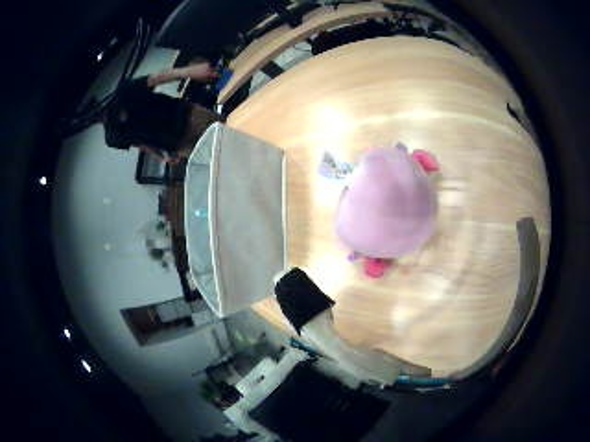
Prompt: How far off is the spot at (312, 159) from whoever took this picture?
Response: About 10.0 in from the camera.

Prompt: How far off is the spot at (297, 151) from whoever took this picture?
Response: About 10.8 in from the camera.

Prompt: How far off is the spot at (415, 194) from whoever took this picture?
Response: About 3.7 in from the camera.

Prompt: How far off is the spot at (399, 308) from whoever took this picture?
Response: About 6.4 in from the camera.

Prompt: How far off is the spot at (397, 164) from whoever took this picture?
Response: About 4.0 in from the camera.

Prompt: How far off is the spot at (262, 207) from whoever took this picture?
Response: About 9.9 in from the camera.

